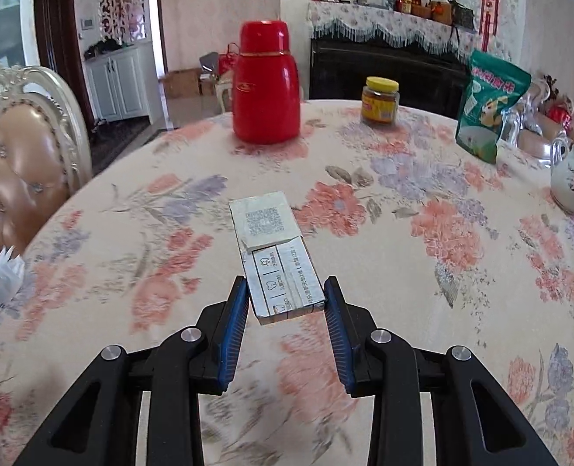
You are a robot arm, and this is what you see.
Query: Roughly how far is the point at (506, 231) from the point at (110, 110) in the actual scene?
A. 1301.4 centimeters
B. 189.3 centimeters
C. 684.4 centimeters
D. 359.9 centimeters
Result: D.
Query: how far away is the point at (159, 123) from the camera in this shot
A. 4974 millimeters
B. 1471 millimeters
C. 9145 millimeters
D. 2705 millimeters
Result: D.
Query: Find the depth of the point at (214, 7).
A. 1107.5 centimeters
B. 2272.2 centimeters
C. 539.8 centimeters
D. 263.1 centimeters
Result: D.
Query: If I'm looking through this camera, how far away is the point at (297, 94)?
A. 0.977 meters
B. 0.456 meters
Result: B.
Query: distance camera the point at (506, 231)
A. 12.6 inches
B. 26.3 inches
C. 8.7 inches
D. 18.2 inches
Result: A.
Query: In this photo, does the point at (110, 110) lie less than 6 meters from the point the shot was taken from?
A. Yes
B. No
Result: A.
